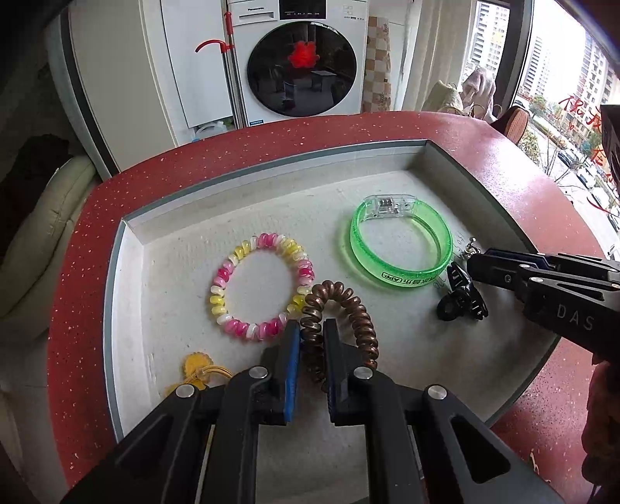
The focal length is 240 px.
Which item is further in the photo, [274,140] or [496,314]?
[274,140]

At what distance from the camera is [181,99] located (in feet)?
2.449

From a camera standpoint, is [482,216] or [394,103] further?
[394,103]

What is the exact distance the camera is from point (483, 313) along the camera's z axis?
0.124 metres

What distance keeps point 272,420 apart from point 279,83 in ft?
3.764

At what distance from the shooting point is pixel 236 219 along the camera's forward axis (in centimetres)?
18.0

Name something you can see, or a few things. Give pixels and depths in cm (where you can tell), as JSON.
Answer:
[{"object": "brown coil hair tie", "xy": [340, 310]}, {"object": "white tray", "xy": [128, 247], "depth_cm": 14.5}]

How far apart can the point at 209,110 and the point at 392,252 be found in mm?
1115

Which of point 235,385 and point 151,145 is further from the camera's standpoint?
point 151,145

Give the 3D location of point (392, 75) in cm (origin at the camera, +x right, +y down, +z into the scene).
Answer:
(43.4, -103.5, 94.6)

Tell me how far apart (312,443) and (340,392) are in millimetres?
57

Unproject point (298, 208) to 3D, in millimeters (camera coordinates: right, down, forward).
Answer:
(-11, -45, 185)

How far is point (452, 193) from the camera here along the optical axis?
7.60 inches

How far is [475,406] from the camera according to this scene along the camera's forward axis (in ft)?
0.333

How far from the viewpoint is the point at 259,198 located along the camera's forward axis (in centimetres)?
18.6

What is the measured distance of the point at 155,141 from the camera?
24.33 inches

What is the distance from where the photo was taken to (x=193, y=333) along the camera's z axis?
0.431ft

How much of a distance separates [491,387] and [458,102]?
0.845 meters
